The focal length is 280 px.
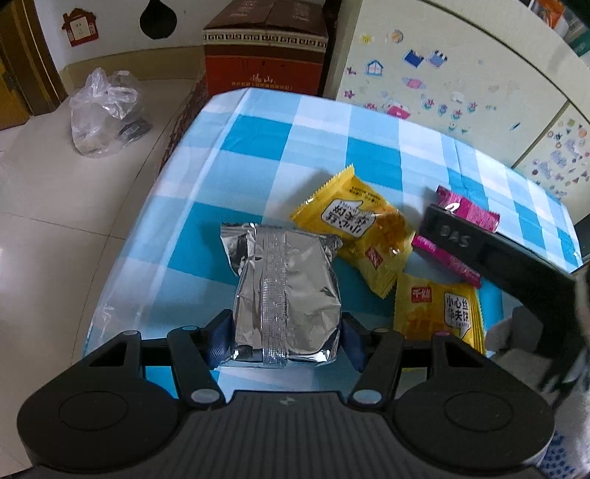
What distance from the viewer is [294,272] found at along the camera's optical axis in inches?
5.47

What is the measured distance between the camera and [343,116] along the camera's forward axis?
25.3 centimetres

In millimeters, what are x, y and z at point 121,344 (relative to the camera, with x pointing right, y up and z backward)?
(-59, -33, -81)

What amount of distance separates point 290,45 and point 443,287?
1.363ft

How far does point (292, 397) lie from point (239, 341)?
6.5 centimetres

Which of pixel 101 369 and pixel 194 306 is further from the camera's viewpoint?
pixel 194 306

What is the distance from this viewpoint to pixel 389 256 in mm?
172

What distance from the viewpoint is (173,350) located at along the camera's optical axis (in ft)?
0.27

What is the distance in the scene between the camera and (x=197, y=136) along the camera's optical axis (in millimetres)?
226

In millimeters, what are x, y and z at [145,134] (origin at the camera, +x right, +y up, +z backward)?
(-362, 301, -587)

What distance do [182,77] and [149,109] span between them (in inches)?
6.99

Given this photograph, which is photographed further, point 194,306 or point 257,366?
point 194,306

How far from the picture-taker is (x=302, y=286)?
0.441 feet

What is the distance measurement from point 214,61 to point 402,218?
41.9 cm

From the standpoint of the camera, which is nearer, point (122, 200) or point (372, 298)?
point (372, 298)

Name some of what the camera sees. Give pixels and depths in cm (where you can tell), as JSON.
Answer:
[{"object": "blue checked tablecloth", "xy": [258, 147], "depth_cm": 22.5}, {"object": "pink packet", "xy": [468, 214]}, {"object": "silver foil snack pack", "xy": [284, 291], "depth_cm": 13.3}, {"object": "brown carton", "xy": [266, 55], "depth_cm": 37.0}, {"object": "plastic bag", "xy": [104, 110], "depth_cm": 43.8}]

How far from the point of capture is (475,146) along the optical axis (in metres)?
0.26

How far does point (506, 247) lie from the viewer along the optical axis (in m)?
0.09
